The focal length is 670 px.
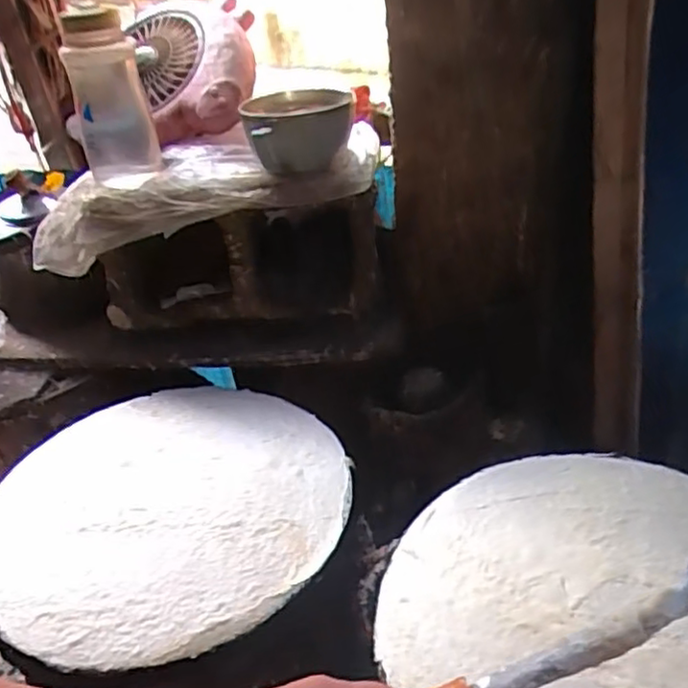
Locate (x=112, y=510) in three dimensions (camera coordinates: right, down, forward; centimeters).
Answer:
(-23.1, 16.7, 66.3)

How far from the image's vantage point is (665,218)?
73.7 centimetres

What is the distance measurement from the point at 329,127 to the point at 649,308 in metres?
0.44

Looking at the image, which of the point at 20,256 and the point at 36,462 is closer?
the point at 36,462

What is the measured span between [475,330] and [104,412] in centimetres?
48.6

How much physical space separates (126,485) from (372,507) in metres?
0.64

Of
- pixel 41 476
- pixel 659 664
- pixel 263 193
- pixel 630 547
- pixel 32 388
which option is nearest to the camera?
pixel 659 664

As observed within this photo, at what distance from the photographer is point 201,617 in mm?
565

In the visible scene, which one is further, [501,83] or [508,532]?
[501,83]

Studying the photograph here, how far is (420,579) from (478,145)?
541 millimetres

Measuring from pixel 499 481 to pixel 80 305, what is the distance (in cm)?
62.2

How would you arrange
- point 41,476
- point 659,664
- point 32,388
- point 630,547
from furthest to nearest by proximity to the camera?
point 32,388 → point 41,476 → point 630,547 → point 659,664

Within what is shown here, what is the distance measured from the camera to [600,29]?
0.72 metres

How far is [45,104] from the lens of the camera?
112.2cm

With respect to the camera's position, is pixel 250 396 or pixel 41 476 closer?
pixel 41 476

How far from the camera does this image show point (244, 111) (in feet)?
2.65

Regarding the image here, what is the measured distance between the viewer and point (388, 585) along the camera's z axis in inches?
22.97

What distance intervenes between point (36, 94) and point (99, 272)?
0.42 meters

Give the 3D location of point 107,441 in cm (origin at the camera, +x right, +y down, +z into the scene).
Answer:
(-27.3, 11.3, 76.9)

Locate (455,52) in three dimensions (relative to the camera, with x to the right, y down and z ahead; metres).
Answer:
(0.131, -0.344, 0.787)

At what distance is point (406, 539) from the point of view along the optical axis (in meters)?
0.62

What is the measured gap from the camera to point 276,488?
68.3 centimetres

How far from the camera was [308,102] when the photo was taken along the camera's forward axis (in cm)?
85.6
